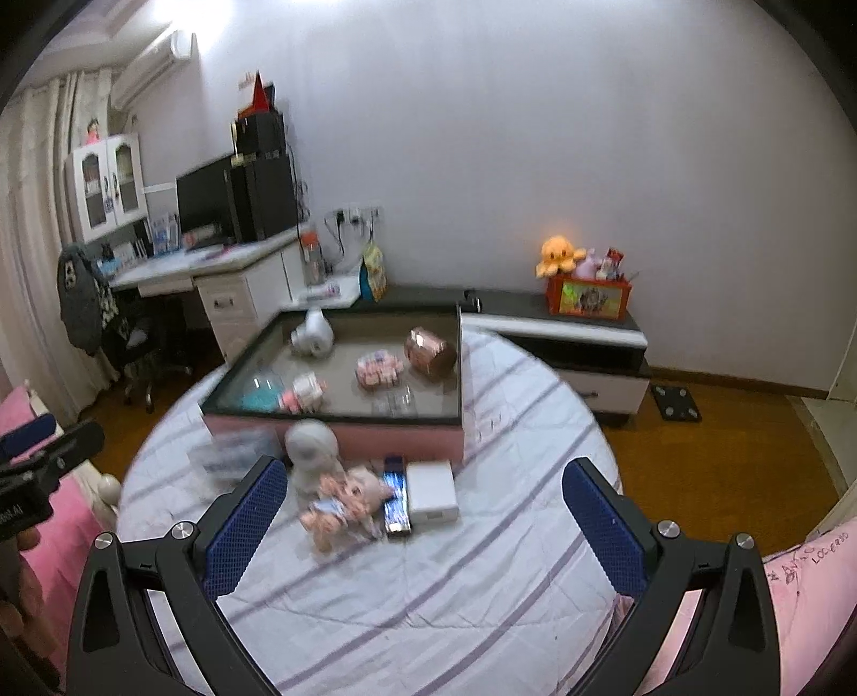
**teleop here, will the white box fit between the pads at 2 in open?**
yes

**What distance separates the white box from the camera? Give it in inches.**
roughly 9.7 in

